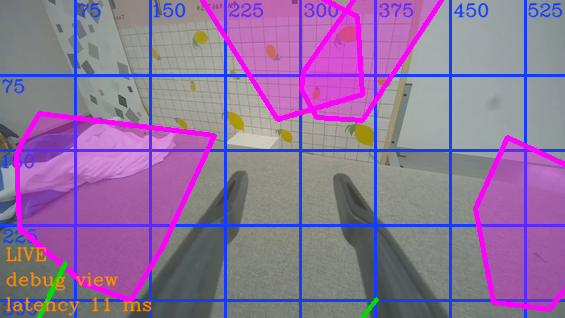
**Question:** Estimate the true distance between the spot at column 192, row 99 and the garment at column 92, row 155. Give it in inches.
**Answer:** It's about 27.4 in.

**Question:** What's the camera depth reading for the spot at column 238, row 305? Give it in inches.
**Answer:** Maybe 7.7 in.

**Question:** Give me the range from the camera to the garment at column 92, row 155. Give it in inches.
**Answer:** Somewhere near 15.4 in.

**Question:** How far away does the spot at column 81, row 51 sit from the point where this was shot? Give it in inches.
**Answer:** 43.3 in, roughly.

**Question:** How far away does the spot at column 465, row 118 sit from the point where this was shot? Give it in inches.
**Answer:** Approximately 33.1 in.

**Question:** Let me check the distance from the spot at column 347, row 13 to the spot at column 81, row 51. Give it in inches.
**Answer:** 53.0 in or so.

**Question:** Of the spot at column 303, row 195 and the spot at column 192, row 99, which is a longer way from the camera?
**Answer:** The more distant is the spot at column 192, row 99.

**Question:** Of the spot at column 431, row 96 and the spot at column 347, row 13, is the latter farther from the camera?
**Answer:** No.

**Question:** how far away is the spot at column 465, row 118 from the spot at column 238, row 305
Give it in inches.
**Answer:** It's about 40.9 in.

